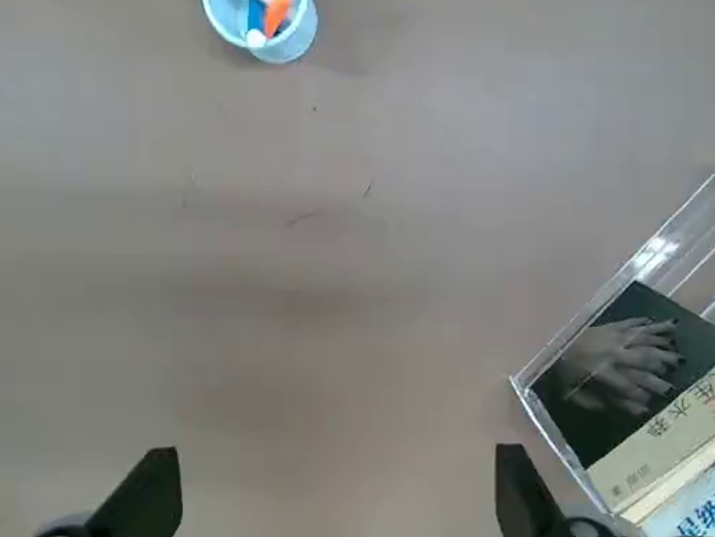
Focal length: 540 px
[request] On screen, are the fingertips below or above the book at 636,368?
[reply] Below
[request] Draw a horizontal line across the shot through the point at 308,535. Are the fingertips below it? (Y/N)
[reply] N
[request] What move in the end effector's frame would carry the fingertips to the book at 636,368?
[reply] Right by 0.248 m / down by 0.081 m / forward by 0.324 m
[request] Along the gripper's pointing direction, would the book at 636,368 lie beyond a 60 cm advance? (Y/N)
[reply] N
